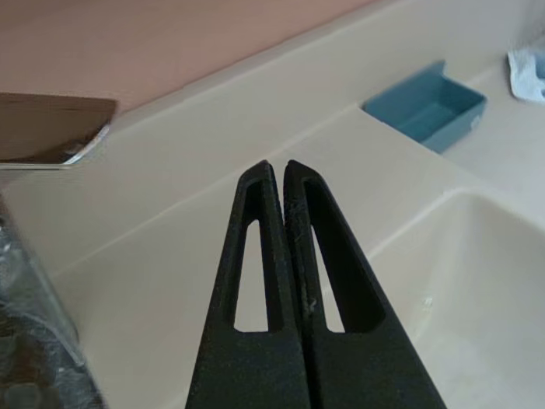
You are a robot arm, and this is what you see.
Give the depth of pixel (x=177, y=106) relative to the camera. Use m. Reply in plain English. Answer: In this image, the depth of pixel (x=177, y=106) is roughly 0.332 meters.
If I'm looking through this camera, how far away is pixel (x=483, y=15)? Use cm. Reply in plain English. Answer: Pixel (x=483, y=15) sits 49.9 centimeters from the camera.
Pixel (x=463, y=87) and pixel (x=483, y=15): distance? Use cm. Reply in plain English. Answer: From pixel (x=463, y=87) to pixel (x=483, y=15) it is 7.9 centimeters.
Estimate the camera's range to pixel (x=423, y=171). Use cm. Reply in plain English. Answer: Along the camera's viewing axis, pixel (x=423, y=171) is 37.7 centimeters out.
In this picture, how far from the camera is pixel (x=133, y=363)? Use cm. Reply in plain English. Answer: The distance from the camera to pixel (x=133, y=363) is 28.6 centimeters.
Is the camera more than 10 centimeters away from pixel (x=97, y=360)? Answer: yes
